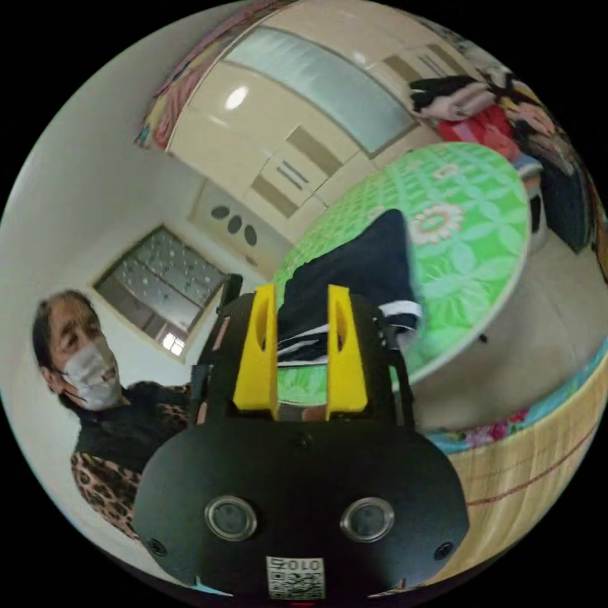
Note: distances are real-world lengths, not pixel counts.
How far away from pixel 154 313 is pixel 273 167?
229.6cm

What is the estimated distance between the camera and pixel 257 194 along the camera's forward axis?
135.8 centimetres

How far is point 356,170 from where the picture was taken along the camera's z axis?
3.485 ft

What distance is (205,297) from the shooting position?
2.50 m

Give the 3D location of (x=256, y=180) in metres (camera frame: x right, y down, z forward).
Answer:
(-0.428, -1.130, 1.253)

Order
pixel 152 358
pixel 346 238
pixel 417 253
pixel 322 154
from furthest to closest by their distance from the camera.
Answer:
pixel 152 358, pixel 322 154, pixel 346 238, pixel 417 253

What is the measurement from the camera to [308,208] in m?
1.39

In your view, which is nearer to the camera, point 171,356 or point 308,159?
point 308,159

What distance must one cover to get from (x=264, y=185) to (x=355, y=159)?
0.78 meters

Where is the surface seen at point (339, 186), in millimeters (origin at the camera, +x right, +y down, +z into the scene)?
(271, -989, 1192)

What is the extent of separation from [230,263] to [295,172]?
6.936 feet

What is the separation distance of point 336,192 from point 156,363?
2705 mm

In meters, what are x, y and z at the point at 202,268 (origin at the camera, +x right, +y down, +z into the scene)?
(-1.710, -0.699, 2.597)

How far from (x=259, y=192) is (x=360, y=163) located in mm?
884

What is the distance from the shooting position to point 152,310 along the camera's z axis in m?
1.91

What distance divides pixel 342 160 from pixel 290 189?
1.624 ft

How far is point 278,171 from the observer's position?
3.845 feet

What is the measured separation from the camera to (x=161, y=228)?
2.23 m

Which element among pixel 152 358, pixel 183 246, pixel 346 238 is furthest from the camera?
pixel 183 246

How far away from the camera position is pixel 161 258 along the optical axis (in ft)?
7.08

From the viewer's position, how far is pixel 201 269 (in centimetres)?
258.1

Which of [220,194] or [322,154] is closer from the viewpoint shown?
[322,154]

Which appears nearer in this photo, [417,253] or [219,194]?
[417,253]
